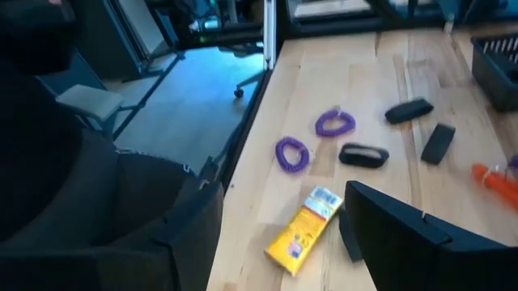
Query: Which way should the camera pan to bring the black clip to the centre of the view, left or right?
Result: right
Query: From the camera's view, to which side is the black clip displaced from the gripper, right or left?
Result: right
